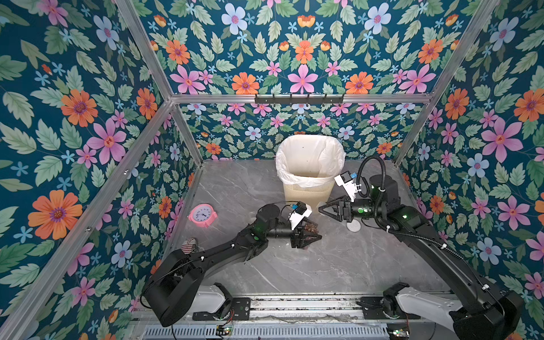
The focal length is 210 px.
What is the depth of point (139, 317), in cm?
73.7
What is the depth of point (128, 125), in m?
0.736
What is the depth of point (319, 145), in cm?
91.6
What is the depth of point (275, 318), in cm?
73.6
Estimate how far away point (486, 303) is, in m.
0.388
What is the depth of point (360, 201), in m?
0.612
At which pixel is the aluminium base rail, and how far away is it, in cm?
(271, 317), 73.6 cm
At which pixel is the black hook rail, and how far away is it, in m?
(273, 99), 0.935 m
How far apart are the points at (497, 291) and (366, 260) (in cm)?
48.9
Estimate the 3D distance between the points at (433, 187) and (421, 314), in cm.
60.9
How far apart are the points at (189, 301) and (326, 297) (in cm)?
53.0
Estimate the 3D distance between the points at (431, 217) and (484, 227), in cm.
25.9
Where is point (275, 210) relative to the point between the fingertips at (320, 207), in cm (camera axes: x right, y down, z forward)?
-14.5, 0.2, -4.1
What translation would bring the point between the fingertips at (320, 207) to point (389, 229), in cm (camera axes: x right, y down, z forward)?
15.3, 3.7, -14.4
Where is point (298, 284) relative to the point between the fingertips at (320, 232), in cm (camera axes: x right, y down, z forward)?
-7.0, 22.5, 9.9
